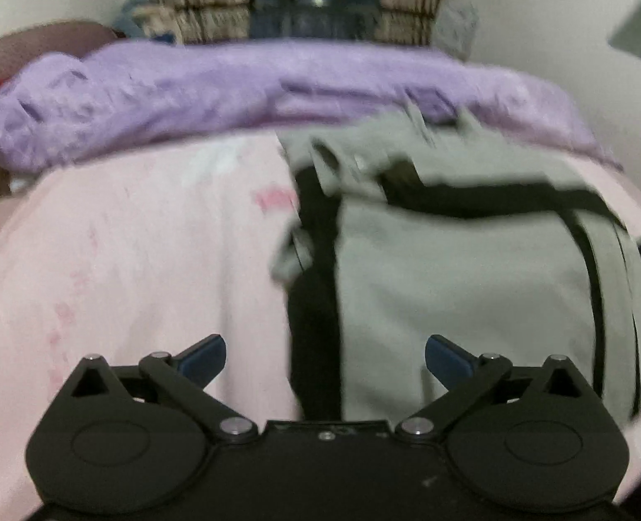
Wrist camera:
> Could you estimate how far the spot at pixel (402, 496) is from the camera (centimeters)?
4.0 cm.
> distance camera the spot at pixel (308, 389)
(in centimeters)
19.2 cm.
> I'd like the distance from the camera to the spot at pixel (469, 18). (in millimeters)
1640 mm.
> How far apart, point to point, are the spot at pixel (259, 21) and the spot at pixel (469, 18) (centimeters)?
189.2 cm.
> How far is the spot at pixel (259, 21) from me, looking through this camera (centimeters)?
229.7 cm.
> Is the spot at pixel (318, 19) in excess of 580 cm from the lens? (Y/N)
N.
